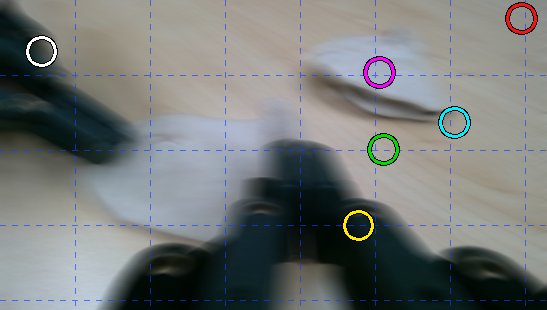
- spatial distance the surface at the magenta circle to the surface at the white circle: 20 cm
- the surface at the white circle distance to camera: 14 cm
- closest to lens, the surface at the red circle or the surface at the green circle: the surface at the green circle
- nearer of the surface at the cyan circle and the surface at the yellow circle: the surface at the yellow circle
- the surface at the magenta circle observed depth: 20 cm
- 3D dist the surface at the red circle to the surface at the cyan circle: 22 cm
